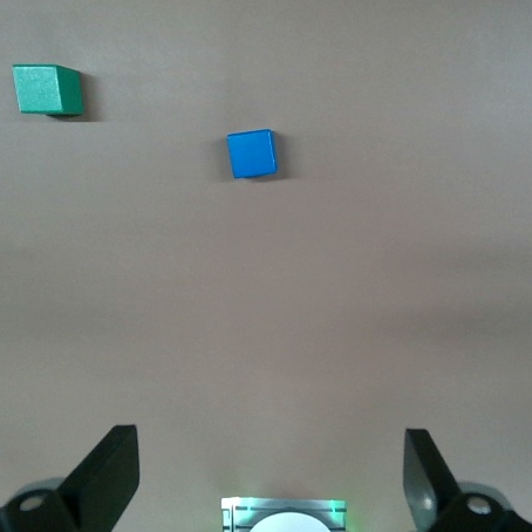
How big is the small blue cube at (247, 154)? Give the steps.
Real size ≈ 5.1 cm
Edge pixels: (230, 157), (274, 151)
Apparent size = √((274 − 230)² + (157 − 151)²) = 44 px
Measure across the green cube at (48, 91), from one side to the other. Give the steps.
Real size ≈ 5.1 cm
Edge pixels: (48, 65), (48, 114)
Apparent size = 114 − 65 = 49 px
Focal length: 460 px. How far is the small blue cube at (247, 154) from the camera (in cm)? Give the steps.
Depth = focal length × real size ÷ apparent size = 460 × 5.1 ÷ 44 = 53.3 cm
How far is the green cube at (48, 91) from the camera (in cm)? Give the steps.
Depth = focal length × real size ÷ apparent size = 460 × 5.1 ÷ 49 = 47.9 cm
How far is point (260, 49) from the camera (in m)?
0.527
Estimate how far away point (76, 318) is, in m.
0.622
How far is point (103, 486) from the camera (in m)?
0.124
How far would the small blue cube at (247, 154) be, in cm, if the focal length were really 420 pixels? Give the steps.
Depth = focal length × real size ÷ apparent size = 420 × 5.1 ÷ 44 = 48.7 cm
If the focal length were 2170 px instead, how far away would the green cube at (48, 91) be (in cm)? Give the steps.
Depth = focal length × real size ÷ apparent size = 2170 × 5.1 ÷ 49 = 225.9 cm
